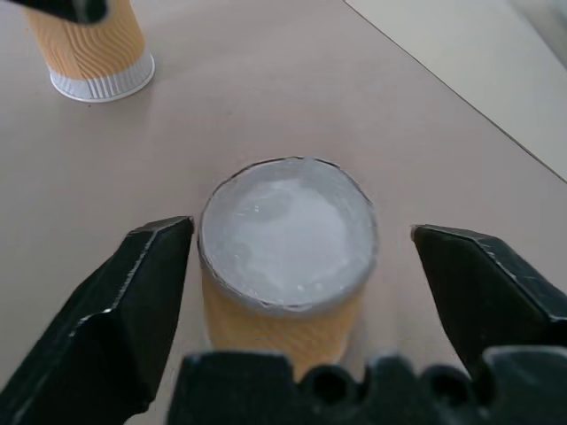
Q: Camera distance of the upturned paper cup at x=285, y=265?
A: About 8.8cm from the camera.
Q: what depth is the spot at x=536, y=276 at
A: It's about 6.4cm away.
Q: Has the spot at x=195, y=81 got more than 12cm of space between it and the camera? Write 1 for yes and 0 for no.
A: 1
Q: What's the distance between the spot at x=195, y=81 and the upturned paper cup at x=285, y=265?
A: About 21.8cm, straight-line.
